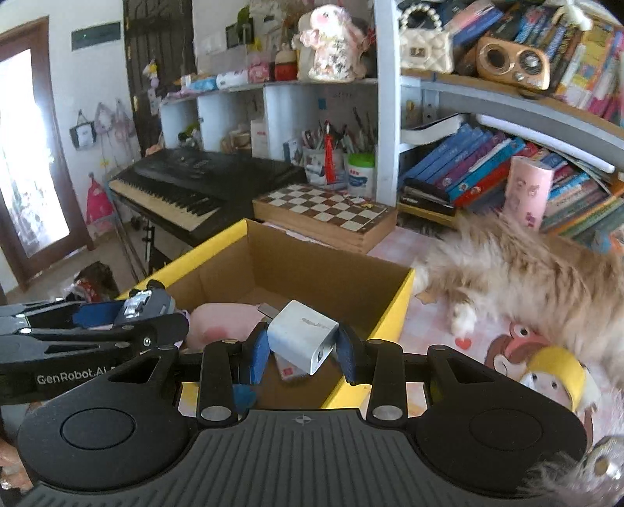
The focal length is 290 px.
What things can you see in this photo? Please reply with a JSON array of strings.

["robot gripper", "white plug", "yellow box", "chessboard box", "keyboard", "books", "shelves", "furry animal", "pens", "door"]

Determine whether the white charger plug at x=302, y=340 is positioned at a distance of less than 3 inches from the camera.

No

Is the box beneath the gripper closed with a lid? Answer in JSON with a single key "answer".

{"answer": "no"}

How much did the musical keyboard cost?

I can't tell the keyboard's price from a photo.

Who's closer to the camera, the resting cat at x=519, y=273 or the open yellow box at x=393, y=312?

The open yellow box

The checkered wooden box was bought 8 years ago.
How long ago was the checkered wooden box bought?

8 years ago

